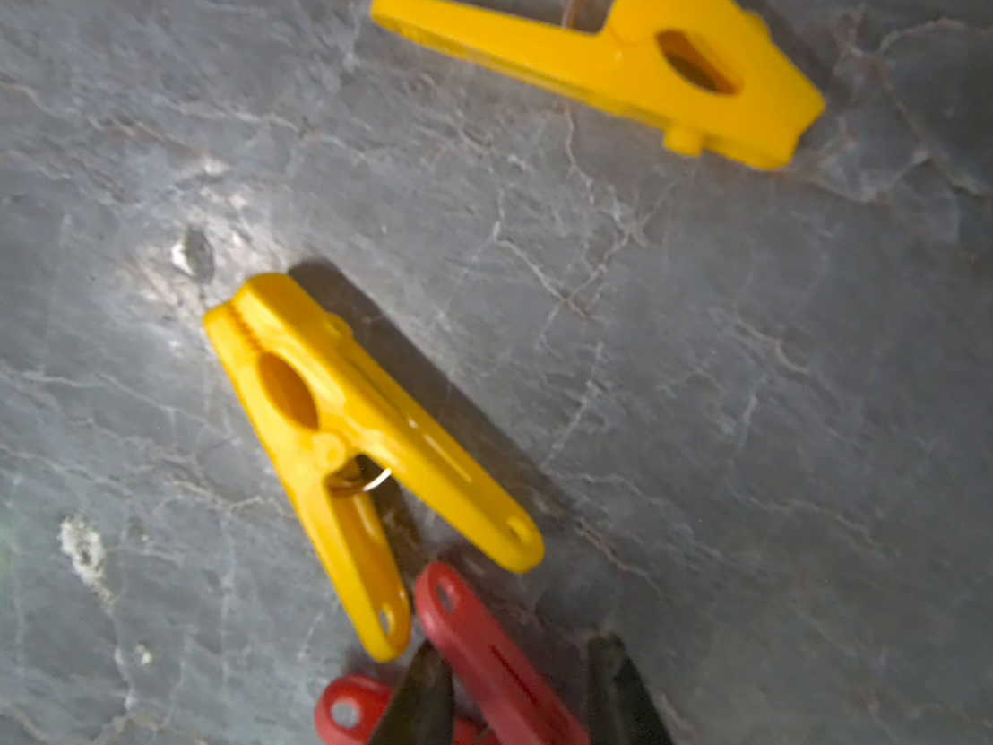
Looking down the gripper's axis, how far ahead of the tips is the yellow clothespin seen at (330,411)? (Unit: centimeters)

~0.8 cm.

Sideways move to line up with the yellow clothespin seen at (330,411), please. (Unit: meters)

Left 0.025 m.

